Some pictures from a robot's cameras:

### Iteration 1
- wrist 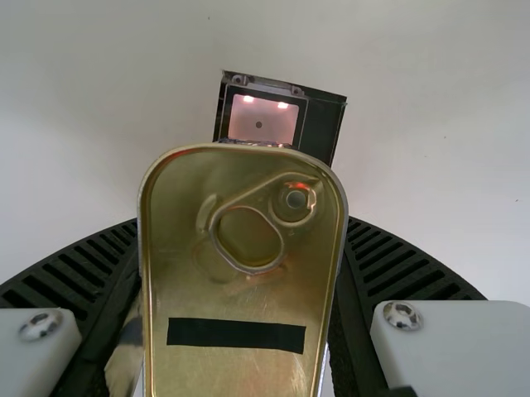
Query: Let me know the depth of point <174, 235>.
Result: 91 millimetres.

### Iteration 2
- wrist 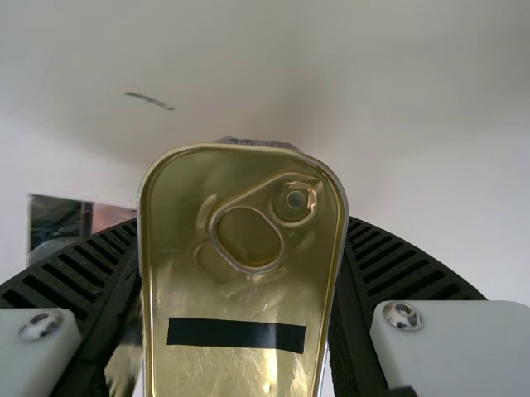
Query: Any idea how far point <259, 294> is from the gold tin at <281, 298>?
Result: 7 millimetres.
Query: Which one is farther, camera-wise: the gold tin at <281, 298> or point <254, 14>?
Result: Point <254, 14>.
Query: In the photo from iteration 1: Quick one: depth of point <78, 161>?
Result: 168 millimetres.
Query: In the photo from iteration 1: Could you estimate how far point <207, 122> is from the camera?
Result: 172 millimetres.
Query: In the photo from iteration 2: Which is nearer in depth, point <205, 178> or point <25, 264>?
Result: Point <205, 178>.
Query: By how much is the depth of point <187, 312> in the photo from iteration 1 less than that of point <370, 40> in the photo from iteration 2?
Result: 57 millimetres.
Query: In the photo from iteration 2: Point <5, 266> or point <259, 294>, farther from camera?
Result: Point <5, 266>.
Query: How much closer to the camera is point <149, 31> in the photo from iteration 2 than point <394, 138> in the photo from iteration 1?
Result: 50 millimetres.
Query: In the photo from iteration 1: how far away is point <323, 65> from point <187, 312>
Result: 140 millimetres.
